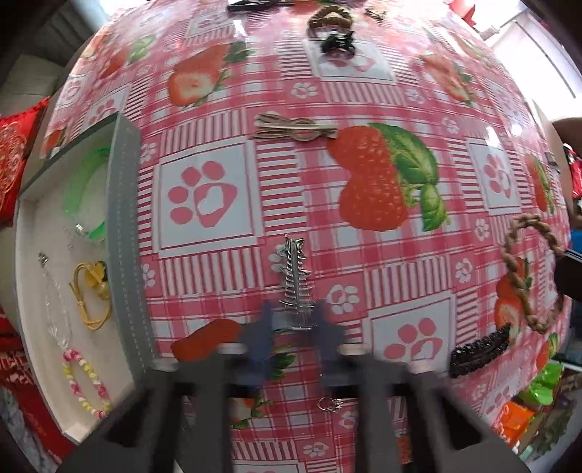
Prompt: Is pixel [286, 278] less than 2 inches out from the lens?
Response: Nope

Prompt: need distance pixel [388, 70] to pixel [417, 297]
Response: Around 7.7 inches, point to point.

Prompt: Straight-line distance, pixel [350, 211] to pixel [277, 104]?
Response: Estimated: 3.7 inches.

Prompt: what's the real distance pixel [390, 234] to pixel [286, 278]
Response: ~2.8 inches

Prompt: depth of pixel [390, 234]
Response: Approximately 5.2 inches.

